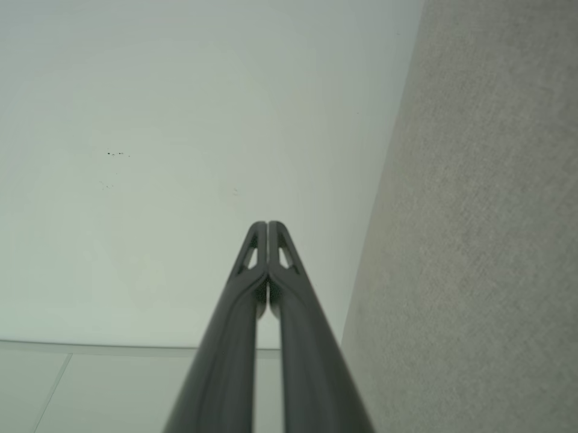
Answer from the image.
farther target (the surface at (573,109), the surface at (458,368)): surface at (458,368)
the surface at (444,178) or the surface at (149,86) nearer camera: surface at (444,178)
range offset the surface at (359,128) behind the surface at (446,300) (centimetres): 33
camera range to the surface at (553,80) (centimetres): 15
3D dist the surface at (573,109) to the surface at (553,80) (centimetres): 2
